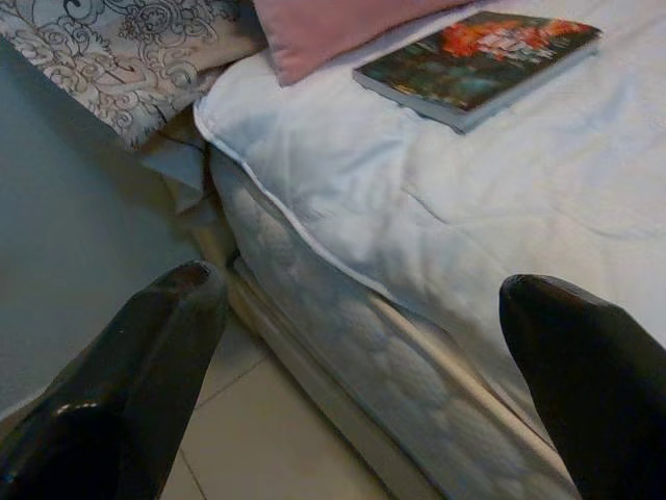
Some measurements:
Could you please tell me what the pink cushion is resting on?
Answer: The pink cushion is resting on the bed.
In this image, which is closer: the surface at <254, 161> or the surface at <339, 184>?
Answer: surface at <339, 184>
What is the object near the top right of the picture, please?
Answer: A book with a dark, colourful cover.
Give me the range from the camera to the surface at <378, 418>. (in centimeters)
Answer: 49.4
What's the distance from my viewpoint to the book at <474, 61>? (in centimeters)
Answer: 42.5
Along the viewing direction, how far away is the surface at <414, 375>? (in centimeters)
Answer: 36.6
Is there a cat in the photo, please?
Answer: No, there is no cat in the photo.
